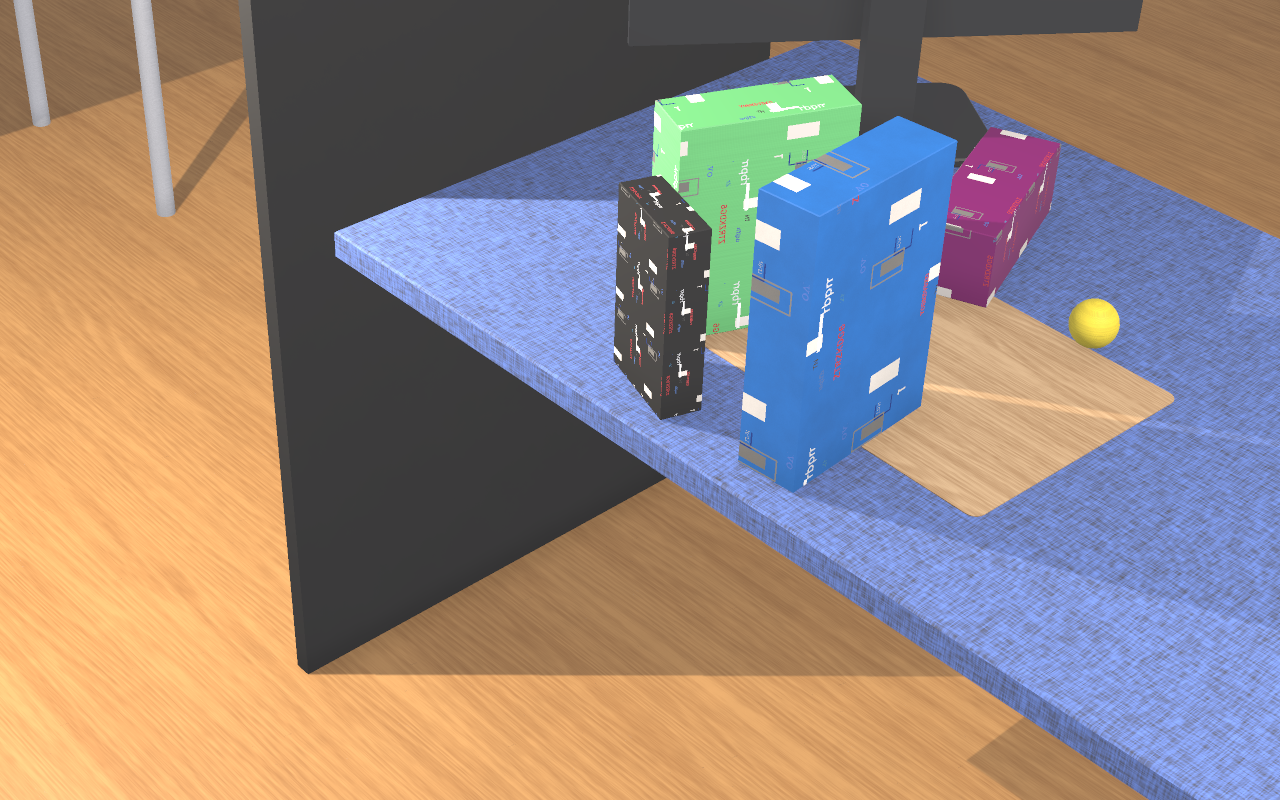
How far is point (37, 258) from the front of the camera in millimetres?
2937

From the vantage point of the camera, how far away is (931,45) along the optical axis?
363.5 centimetres

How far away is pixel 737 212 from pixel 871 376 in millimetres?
196

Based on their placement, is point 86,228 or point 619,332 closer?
point 619,332

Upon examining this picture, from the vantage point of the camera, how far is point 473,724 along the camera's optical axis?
2180mm

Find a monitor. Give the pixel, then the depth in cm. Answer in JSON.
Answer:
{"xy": [881, 42], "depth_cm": 194.3}

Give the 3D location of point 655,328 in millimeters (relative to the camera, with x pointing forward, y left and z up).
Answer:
(1575, -12, 56)

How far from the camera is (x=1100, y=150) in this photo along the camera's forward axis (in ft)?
10.900

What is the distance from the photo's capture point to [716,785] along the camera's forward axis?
6.947 feet

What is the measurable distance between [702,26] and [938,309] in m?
0.390

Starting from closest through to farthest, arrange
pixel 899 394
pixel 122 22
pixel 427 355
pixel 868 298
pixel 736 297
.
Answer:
pixel 868 298 → pixel 899 394 → pixel 736 297 → pixel 427 355 → pixel 122 22

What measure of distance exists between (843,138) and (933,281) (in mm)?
163

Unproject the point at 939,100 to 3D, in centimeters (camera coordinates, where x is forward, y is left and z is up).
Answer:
(207.2, -31.0, 31.0)

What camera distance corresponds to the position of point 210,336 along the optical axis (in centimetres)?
278.4

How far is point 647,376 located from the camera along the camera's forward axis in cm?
161.3

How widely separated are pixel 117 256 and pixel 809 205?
1.782m

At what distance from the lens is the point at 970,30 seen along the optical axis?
197.9cm

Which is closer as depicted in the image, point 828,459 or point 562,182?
point 828,459
